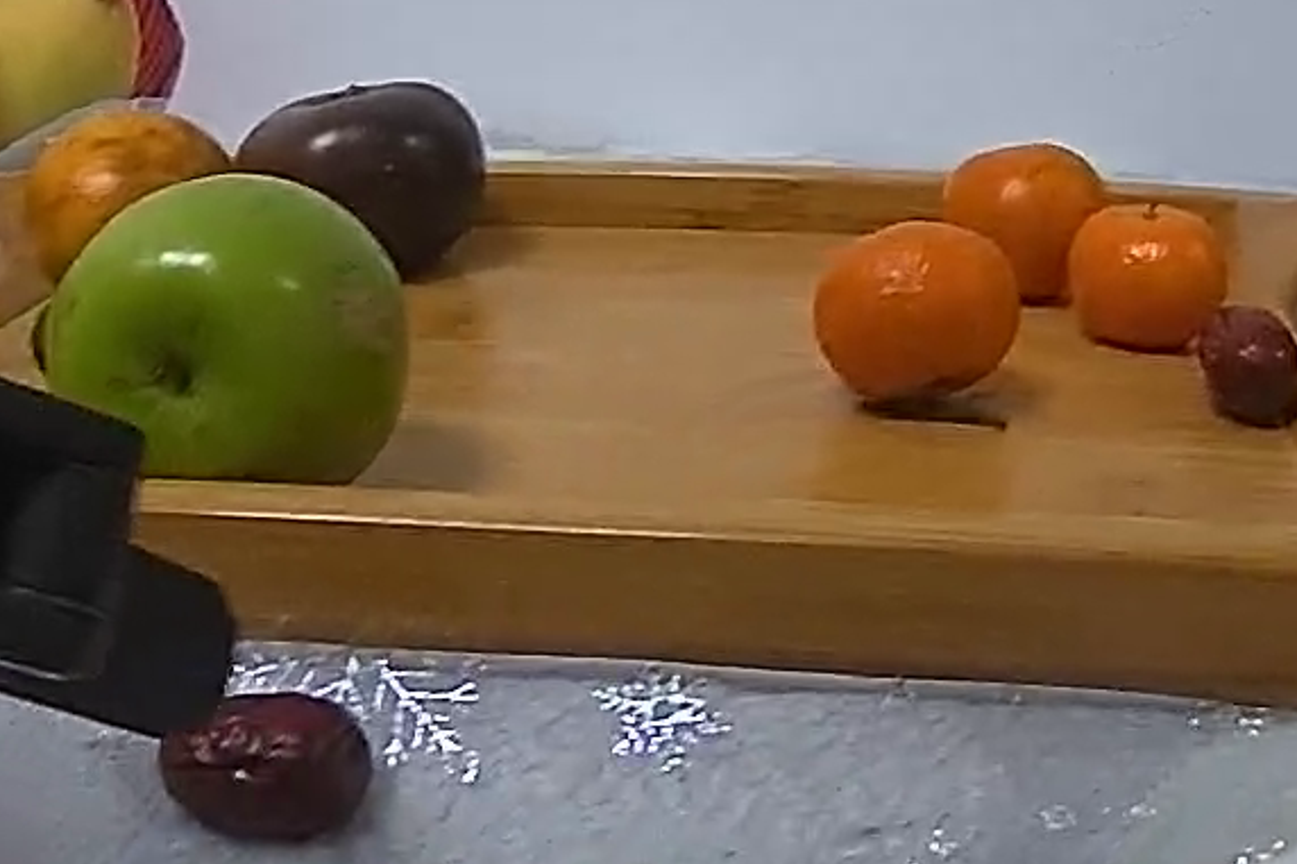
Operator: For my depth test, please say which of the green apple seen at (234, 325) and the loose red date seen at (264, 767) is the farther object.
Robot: The green apple.
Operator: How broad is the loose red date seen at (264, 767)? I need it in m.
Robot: 0.021 m.
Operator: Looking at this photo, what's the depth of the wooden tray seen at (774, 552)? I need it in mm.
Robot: 233 mm.
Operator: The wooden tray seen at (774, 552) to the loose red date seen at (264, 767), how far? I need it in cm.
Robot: 7.6 cm.
